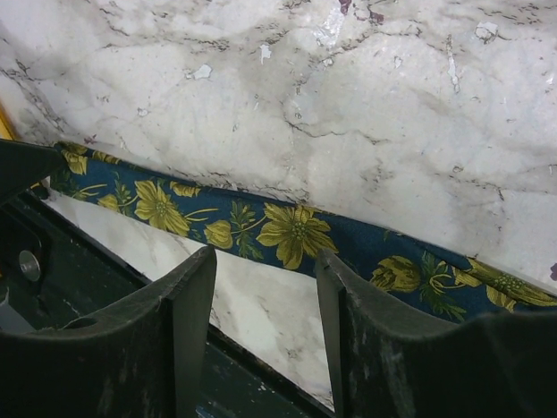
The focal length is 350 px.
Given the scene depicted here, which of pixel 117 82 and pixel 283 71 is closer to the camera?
pixel 283 71

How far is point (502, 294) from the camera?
0.494 feet

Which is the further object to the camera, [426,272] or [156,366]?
[426,272]

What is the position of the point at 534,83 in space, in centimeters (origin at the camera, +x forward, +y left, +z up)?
(13.8, -10.2, 5.0)

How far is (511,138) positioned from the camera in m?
0.145

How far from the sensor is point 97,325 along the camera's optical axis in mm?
71

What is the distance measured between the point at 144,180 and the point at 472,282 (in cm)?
19.2

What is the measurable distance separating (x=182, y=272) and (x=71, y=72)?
21.5cm

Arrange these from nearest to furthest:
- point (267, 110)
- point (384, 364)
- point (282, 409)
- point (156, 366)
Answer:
point (384, 364) < point (156, 366) < point (267, 110) < point (282, 409)

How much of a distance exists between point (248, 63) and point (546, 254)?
0.169m

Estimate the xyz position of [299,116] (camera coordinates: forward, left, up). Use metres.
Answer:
(0.183, -0.011, 0.048)

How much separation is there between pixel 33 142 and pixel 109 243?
0.359 ft

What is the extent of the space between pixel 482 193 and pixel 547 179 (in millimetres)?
24

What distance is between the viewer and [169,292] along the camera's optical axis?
96mm

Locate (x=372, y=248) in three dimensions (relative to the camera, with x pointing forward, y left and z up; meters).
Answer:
(0.172, -0.046, -0.019)

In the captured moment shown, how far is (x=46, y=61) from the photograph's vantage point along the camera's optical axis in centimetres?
25.8

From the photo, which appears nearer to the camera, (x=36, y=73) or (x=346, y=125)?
(x=346, y=125)

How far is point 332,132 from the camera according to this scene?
0.178 m

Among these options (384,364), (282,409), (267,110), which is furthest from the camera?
(282,409)

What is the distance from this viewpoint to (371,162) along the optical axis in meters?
0.172

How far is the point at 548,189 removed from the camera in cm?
14.3

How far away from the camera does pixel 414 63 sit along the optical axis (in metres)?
0.155

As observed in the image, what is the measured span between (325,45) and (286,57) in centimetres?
2.1
